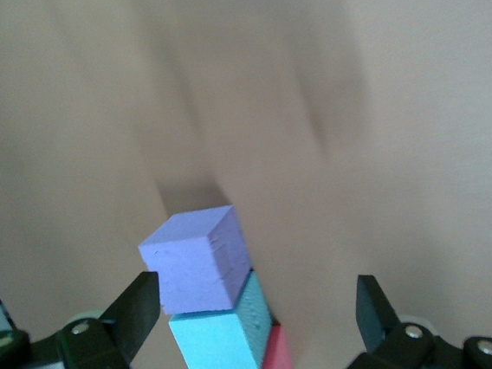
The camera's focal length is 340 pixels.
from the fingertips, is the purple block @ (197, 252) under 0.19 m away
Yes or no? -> Yes.
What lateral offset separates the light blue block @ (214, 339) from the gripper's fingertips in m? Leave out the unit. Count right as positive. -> -0.039
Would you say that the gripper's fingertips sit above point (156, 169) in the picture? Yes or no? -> No.
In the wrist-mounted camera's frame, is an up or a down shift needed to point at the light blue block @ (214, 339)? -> down
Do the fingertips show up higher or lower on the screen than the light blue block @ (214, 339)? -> Higher.
